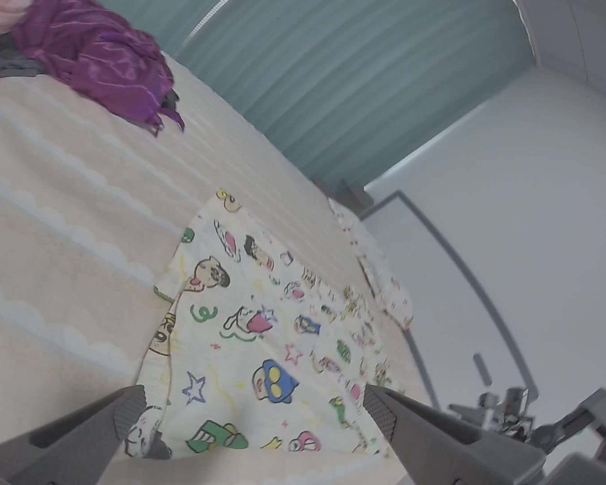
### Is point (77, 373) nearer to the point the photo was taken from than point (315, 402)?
yes

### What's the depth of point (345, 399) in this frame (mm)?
265

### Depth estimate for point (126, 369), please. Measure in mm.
103

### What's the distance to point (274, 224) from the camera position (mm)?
472

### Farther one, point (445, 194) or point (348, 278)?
point (445, 194)

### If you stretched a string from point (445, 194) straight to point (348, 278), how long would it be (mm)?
1219

